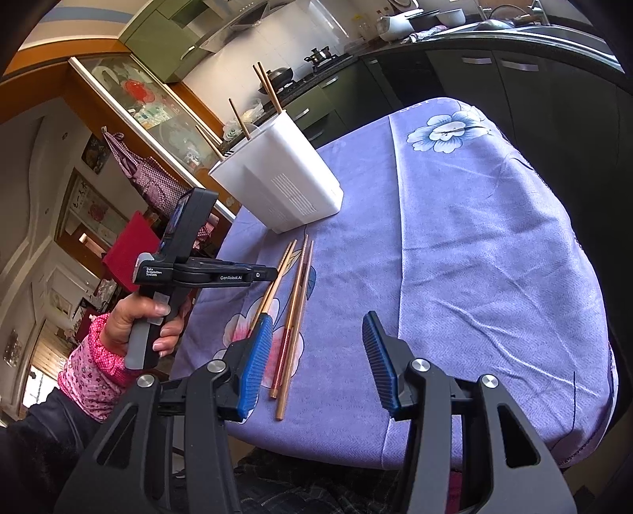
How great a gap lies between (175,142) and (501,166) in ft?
5.461

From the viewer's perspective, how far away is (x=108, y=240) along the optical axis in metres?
2.709

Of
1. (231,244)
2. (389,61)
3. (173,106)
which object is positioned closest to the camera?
(231,244)

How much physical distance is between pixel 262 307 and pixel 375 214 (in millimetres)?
191

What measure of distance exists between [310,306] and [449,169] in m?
0.243

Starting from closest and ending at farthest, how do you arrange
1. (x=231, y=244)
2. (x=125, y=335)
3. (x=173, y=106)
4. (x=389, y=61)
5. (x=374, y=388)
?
(x=374, y=388)
(x=125, y=335)
(x=231, y=244)
(x=389, y=61)
(x=173, y=106)

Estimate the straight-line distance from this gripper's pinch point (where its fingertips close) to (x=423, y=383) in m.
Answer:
0.071

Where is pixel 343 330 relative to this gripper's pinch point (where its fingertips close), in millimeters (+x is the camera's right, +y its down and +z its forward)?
(27, 30, 98)

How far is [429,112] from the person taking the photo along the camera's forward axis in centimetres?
37.3

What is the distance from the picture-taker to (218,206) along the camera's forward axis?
1.345 meters

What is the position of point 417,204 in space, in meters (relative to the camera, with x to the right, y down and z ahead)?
(0.120, -0.066, 0.262)

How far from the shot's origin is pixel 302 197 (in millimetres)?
332

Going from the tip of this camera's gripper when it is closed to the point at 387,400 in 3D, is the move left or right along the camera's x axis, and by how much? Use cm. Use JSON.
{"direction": "right", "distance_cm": 2.4}

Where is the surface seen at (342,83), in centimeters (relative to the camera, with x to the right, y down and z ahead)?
(20.0, -127.5, 140.1)

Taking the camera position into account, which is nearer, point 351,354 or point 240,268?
point 351,354

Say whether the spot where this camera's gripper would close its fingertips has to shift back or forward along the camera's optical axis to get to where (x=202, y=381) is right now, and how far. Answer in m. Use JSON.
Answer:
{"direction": "back", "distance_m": 0.060}

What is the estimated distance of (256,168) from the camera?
29.9cm

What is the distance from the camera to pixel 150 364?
216 millimetres

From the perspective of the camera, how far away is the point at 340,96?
1.471 meters

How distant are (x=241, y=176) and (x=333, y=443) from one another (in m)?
0.333

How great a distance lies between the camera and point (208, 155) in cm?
154.5

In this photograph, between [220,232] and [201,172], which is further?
[220,232]

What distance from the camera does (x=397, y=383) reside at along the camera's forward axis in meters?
0.071

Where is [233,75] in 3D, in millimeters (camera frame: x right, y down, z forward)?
(-741, -1699, 1663)

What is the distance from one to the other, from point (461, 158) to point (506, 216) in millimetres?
121

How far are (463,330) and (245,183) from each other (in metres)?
0.320

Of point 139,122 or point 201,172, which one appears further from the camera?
point 201,172
